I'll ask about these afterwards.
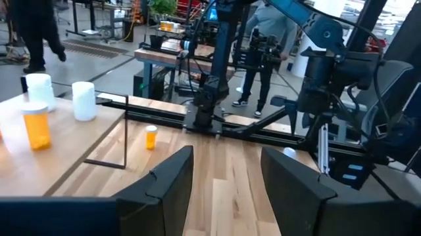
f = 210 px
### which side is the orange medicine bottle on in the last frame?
left

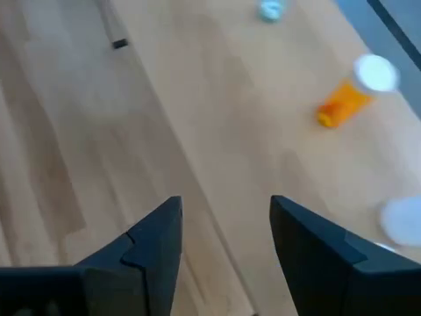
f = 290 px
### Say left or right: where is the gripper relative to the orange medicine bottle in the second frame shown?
left

